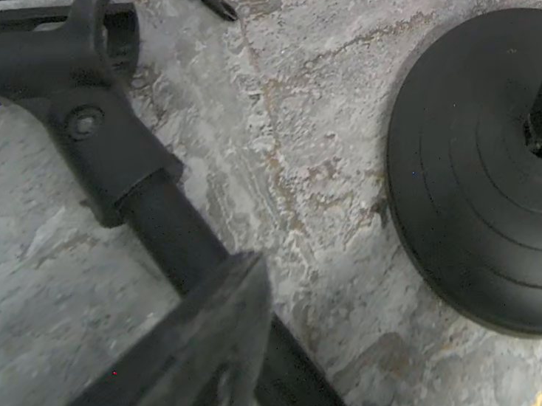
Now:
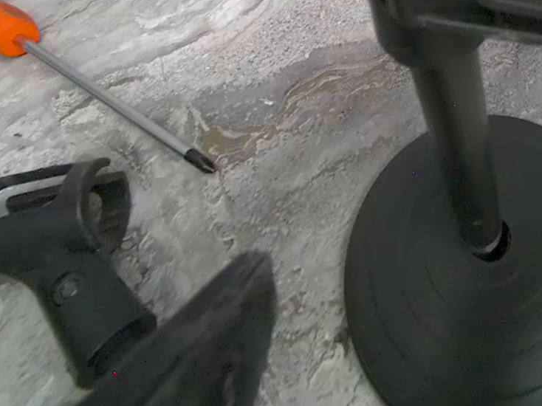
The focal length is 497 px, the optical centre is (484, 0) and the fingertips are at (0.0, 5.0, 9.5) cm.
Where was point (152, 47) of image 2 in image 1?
out of view
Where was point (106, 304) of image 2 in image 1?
[130, 147]
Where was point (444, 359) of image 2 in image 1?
[490, 244]
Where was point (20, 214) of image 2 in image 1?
[15, 34]
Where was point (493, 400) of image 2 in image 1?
[534, 288]
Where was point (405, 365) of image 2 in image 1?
[449, 243]
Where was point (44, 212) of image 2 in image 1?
[50, 38]
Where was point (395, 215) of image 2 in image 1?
[447, 97]
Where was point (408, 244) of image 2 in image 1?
[461, 128]
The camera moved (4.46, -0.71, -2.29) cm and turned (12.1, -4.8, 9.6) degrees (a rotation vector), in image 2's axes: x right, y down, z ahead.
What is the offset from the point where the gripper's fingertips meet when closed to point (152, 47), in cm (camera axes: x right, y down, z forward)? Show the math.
In image 1: out of view, so can't triangulate
Depth ~ 27.8 cm
Right of the camera = (x - centre x) * depth / focal length = (152 - 484) * 27.8 / 497 = -18.6 cm
Down from the camera = (y - centre y) * depth / focal length = (47 - 0) * 27.8 / 497 = 2.6 cm
From the fingertips = (right, down, depth) - fingertips = (-18.6, 2.6, 27.8) - (0.0, 5.0, 9.5) = (-18.6, -2.4, 18.3) cm
Is that point where the fingertips would close? no
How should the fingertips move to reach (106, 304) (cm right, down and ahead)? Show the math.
In image 1: (130, 147)
Lens distortion: small
With the camera's turn undone = (130, 147) rotated by (-12.1, 4.8, -9.6) degrees = (197, 317)
Disparity in x = 197 - 106 = 91 px
Pixels from centre = 197 - 484 = -287 px
Depth = (focal length * move right - pixels from centre * move ahead) / disparity = (497 * 4.46 - (-287) * (-2.29)) / 91 = (2216.62 - 657.23) / 91 = 1559.39 / 91 = 17.1 cm
Right of the camera ~ -13.0 cm
Down from the camera ~ 9.9 cm
From the fingertips = (right, down, depth) - fingertips = (-13.0, 9.9, 17.1) - (0.0, 5.0, 9.5) = (-13.0, 4.9, 7.6) cm
Is that point where the fingertips would close? no
